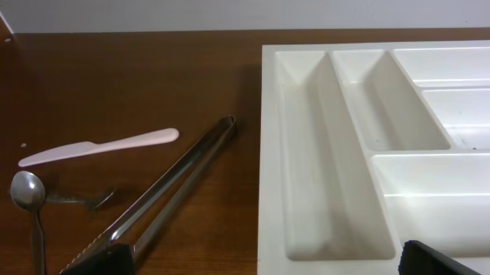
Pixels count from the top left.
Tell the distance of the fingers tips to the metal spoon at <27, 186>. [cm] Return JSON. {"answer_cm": 28.8}
